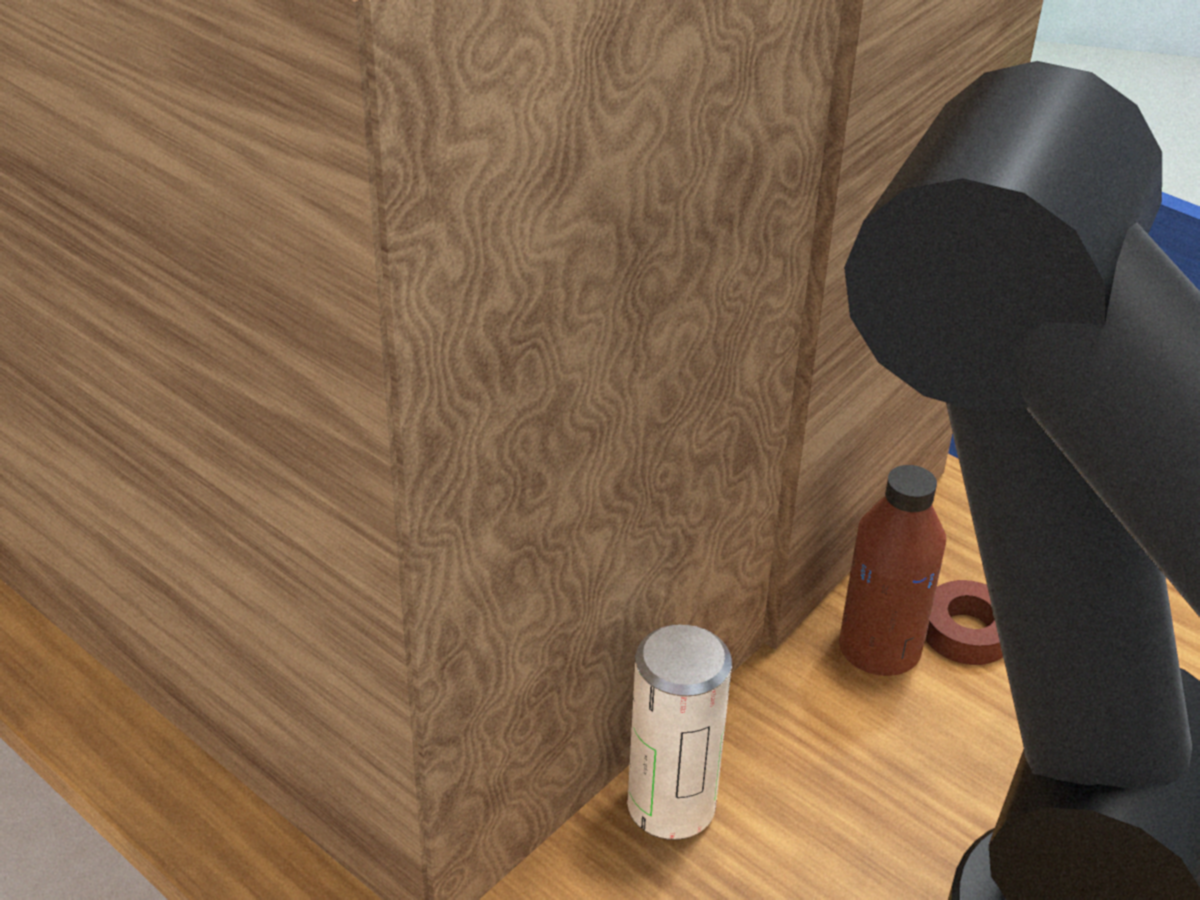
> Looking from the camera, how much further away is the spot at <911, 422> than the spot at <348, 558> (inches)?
The spot at <911, 422> sits 14.2 inches further back.
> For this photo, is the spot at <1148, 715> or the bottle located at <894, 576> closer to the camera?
The spot at <1148, 715> is closer to the camera.
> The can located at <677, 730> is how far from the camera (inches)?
I'd say 34.5 inches.
